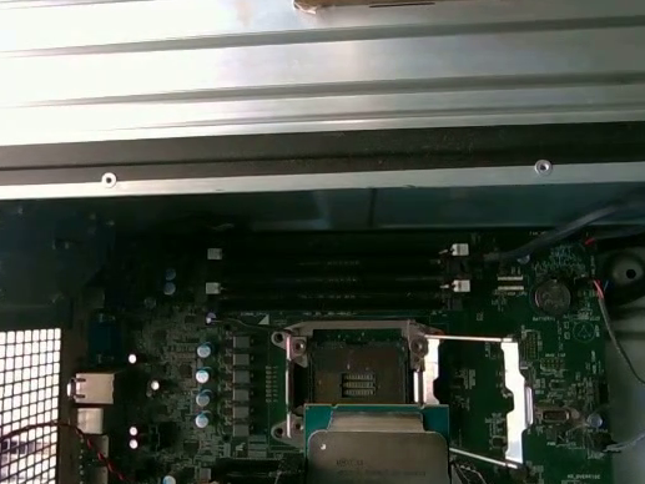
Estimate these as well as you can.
- Range to the cpu at (377, 482)? Say it as you would aloud.
- Sixteen centimetres.
- Estimate, in the real 3D scene, the distance from the board at (558, 474) to the cpu at (377, 482). Say it as you would aloud.
- Eighteen centimetres.
- Give me the direct distance from the surface at (641, 352) to the surface at (235, 24). Say it as you would aloud.
- Thirty-four centimetres.
- What's the range from the camera to the board at (558, 474)? Say it as you would aloud.
- Twenty-eight centimetres.
- What's the depth to the surface at (333, 303)? Say it as you would aloud.
- Thirty centimetres.
- How much distance lies between the surface at (333, 303) and the surface at (305, 358), point to point? Say it as you would aloud.
- Four centimetres.
